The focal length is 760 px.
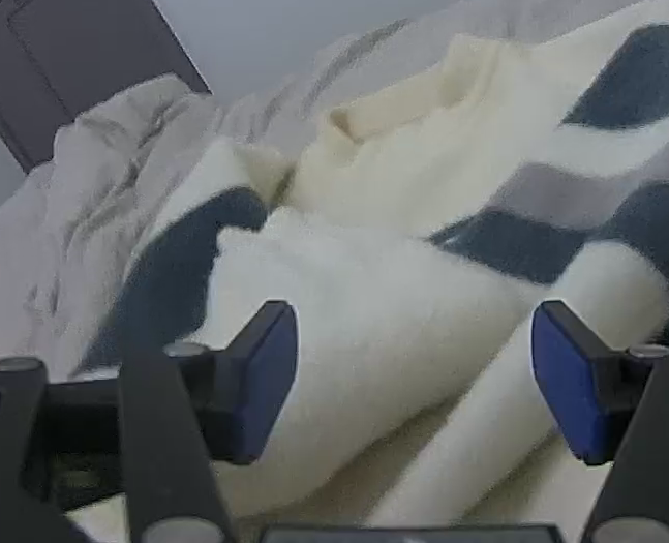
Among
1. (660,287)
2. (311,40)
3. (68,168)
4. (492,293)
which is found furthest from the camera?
(311,40)

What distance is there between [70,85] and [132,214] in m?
1.241

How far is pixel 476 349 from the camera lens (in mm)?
307

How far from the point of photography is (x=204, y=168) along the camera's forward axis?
22.08 inches

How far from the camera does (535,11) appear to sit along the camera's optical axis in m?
0.614

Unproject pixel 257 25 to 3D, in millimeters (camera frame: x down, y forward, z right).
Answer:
(-480, 1448, -156)

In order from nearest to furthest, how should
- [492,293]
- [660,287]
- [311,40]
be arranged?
[660,287] < [492,293] < [311,40]

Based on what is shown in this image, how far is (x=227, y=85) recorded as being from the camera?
1.587 metres

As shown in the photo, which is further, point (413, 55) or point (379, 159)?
point (413, 55)

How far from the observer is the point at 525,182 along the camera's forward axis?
36.4cm

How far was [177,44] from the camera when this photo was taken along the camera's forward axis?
158.8 centimetres

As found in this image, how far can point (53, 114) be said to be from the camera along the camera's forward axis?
1.950m

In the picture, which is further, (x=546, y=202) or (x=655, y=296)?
(x=546, y=202)

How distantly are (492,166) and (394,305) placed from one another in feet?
0.565

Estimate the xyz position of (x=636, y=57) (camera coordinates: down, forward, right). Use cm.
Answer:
(-11.2, 37.5, 16.2)

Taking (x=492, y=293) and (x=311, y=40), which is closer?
(x=492, y=293)

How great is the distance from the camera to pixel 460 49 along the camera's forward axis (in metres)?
0.558

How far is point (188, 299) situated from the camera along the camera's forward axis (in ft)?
1.622

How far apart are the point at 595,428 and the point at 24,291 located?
0.784m

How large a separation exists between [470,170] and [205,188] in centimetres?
19.4

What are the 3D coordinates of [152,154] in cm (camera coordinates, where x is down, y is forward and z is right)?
(-13.6, 90.2, -22.2)

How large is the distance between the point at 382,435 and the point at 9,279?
0.675 meters

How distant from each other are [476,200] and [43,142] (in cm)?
186.5
